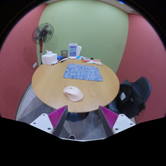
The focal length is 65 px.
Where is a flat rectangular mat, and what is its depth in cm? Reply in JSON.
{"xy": [82, 72], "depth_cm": 54.2}
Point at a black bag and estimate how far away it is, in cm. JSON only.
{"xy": [133, 96], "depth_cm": 43.7}
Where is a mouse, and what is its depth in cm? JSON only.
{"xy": [72, 93], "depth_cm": 30.7}
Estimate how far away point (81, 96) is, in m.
0.327
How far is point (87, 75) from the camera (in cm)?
50.7
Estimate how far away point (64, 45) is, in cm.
131.0
